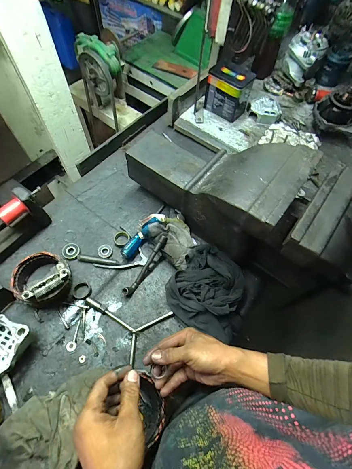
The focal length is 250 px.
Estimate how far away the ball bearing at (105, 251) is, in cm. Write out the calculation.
Edge pixels: (97, 251), (112, 251)
Real size across the view ≈ 3.9 cm
Size in the image = 112 - 97 = 15 px
Distance = focal length * real size / size in the image = 250 * 3.9 / 15 = 65.0 cm
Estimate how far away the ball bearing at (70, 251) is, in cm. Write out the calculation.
Edge pixels: (61, 251), (80, 251)
Real size across the view ≈ 4.7 cm
Size in the image = 80 - 61 = 19 px
Distance = focal length * real size / size in the image = 250 * 4.7 / 19 = 61.8 cm
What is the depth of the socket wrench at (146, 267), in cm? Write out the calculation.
Edge pixels: (167, 236), (124, 296)
Real size across the view ≈ 17.1 cm
Size in the image = sqrt((167 - 124)^2 + (296 - 236)^2) = 74 px
Distance = focal length * real size / size in the image = 250 * 17.1 / 74 = 57.8 cm
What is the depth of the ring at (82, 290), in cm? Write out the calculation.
Edge pixels: (72, 291), (91, 291)
Real size across the view ≈ 4.4 cm
Size in the image = 91 - 72 = 19 px
Distance = focal length * real size / size in the image = 250 * 4.4 / 19 = 57.9 cm
